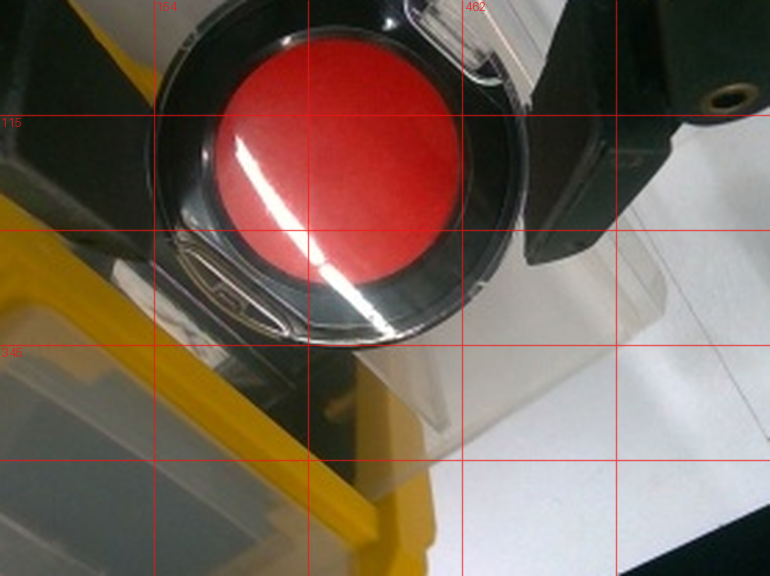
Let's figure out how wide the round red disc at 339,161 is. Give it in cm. 3.3
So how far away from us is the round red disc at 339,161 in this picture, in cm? 8.2
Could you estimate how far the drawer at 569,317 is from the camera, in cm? 18.9
